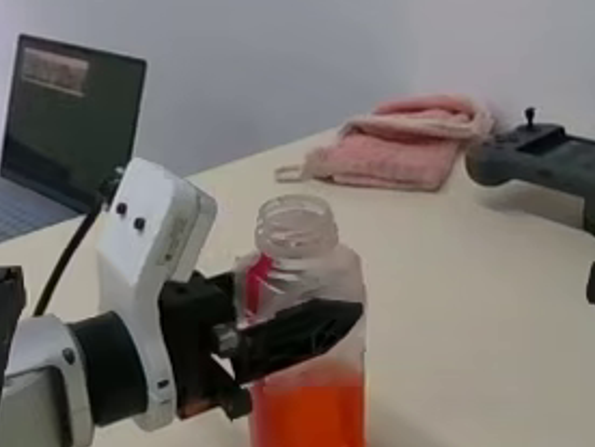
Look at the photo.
From where this photo was taken, how far away is pixel (451, 145)?
Options: 3465 millimetres | 849 millimetres | 1715 millimetres | 6999 millimetres
849 millimetres
Please compare pixel (24, 163) and pixel (130, 409) and say which is nearer to the camera.
Options: pixel (130, 409) | pixel (24, 163)
pixel (130, 409)
What is the depth value of pixel (496, 74)?
Options: 847 millimetres | 466 millimetres
847 millimetres
Which lies at the greater depth: pixel (406, 426) or pixel (1, 346)?
Options: pixel (406, 426) | pixel (1, 346)
pixel (406, 426)
Along the viewing direction, how far away is pixel (9, 139)?
Options: 611 millimetres | 1166 millimetres
1166 millimetres
Tell me how far it is between pixel (9, 139) and pixel (496, 74).
Options: 680 millimetres | 364 millimetres | 104 millimetres | 195 millimetres
680 millimetres
Give me the direct distance from pixel (1, 346) to pixel (130, 409).
Options: 1302 millimetres | 593 millimetres | 270 millimetres
270 millimetres
If you stretched a string from pixel (451, 145) straight to pixel (24, 163), how long would it be?
Options: 606 millimetres | 1016 millimetres
606 millimetres
